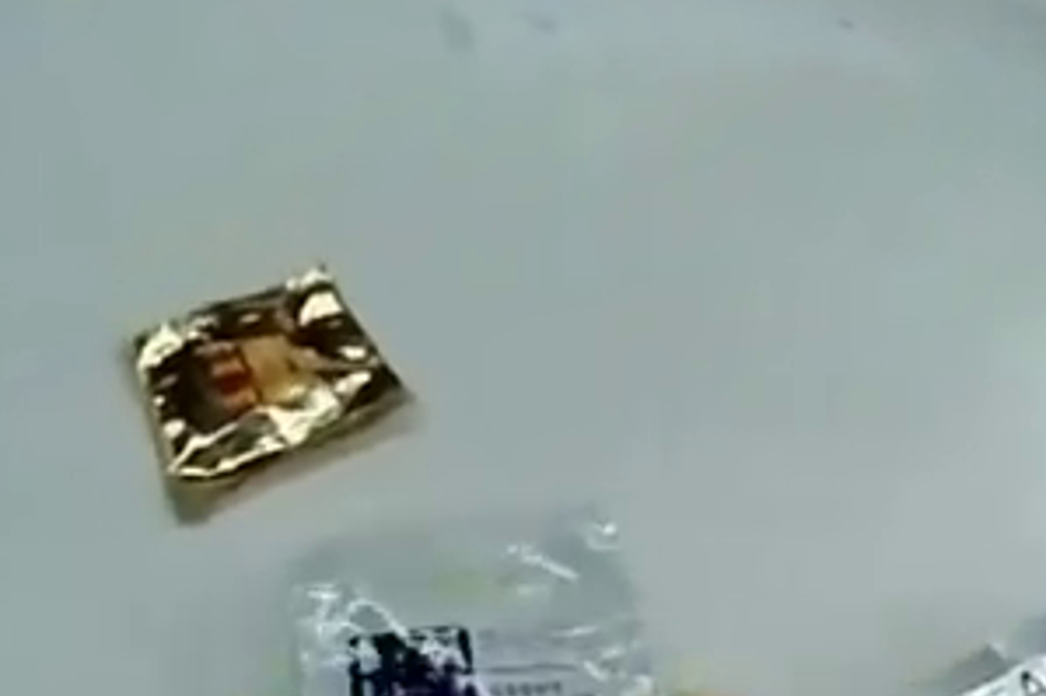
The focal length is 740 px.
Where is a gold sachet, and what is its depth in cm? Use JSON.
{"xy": [267, 382], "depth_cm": 18.7}
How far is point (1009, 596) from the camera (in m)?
0.14
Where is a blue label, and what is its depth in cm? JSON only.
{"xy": [453, 673], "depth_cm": 14.0}
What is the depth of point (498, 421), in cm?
18.0
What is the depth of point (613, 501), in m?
0.17
